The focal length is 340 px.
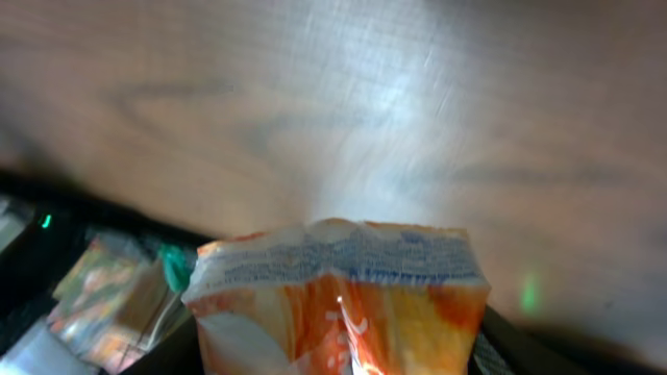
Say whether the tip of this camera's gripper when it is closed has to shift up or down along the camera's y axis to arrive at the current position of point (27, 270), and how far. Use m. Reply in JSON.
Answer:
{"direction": "down", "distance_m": 0.050}

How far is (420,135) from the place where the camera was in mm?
171

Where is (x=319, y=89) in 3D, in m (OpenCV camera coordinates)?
(-0.005, -0.048, 0.168)

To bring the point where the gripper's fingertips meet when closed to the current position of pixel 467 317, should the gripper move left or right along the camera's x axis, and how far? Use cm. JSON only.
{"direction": "right", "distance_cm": 2.8}

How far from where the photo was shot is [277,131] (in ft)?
0.656

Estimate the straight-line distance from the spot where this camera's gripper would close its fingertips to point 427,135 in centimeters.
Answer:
10.8

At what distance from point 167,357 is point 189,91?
16.3 centimetres

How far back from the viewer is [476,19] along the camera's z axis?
123 mm

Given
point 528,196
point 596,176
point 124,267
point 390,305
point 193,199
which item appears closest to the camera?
point 390,305

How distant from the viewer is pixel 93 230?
1.226 feet

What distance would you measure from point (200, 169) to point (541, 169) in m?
0.222

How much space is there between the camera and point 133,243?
0.361 meters

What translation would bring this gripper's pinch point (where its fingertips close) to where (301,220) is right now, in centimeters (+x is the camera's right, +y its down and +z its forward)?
(-2.3, -0.8, 17.5)

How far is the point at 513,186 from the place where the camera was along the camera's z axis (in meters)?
0.178

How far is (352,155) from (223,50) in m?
0.087

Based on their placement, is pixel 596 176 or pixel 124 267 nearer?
pixel 596 176

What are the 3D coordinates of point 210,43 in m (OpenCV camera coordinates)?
(-0.059, -0.071, 0.166)

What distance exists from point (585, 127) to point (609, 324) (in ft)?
0.639

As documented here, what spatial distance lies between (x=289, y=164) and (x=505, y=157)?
12.5 cm

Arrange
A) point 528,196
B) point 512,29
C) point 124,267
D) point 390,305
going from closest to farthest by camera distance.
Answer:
point 390,305 → point 512,29 → point 528,196 → point 124,267

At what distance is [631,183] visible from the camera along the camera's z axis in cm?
15.6

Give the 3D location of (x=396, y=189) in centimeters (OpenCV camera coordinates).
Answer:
(4.0, 0.2, 20.7)

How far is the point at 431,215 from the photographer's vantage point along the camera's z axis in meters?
0.215

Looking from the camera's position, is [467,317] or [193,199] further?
[193,199]

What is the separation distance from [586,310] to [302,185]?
0.227 m

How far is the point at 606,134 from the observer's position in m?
0.142

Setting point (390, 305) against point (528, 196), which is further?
point (528, 196)
